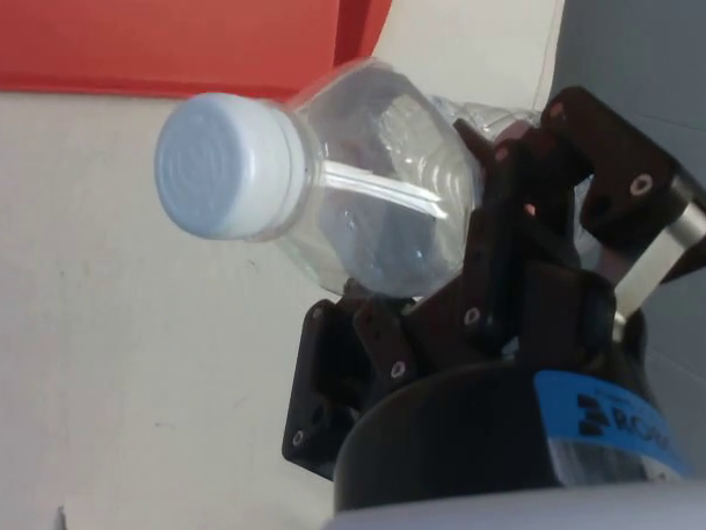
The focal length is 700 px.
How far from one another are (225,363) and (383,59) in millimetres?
293

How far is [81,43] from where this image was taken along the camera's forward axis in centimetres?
47.6

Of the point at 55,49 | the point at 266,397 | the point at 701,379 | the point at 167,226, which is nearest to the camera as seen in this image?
the point at 55,49

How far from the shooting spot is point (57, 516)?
0.599m

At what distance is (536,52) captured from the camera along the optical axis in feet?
2.135

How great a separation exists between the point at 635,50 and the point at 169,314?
39.68 inches

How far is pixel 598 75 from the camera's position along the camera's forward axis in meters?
1.318

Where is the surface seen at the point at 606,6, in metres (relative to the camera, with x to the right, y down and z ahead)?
(0.457, -0.465, 1.282)

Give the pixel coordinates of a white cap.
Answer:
[225,168]

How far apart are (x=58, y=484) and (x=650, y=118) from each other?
42.55 inches

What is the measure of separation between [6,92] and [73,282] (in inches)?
5.64

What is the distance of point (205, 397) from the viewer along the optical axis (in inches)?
24.58

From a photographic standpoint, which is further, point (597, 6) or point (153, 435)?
point (597, 6)

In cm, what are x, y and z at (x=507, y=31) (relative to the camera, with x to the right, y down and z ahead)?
(13.6, -20.6, 62.8)

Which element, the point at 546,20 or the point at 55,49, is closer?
the point at 55,49

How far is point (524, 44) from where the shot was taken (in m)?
0.642

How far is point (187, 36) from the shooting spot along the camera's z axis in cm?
50.5

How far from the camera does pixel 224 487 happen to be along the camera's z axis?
0.670m
